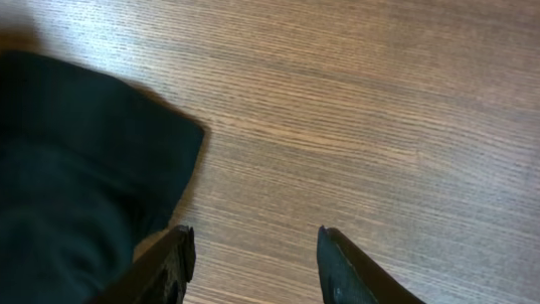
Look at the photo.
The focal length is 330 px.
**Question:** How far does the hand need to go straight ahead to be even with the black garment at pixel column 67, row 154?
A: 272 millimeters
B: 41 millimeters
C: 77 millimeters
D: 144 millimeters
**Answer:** D: 144 millimeters

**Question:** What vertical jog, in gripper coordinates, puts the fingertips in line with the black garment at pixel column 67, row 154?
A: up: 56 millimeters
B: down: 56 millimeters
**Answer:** B: down: 56 millimeters

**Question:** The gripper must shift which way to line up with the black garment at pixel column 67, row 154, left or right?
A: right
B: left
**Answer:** B: left

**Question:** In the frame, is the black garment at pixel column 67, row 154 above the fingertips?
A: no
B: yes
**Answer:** B: yes

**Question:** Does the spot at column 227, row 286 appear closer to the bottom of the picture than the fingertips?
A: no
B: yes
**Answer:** B: yes

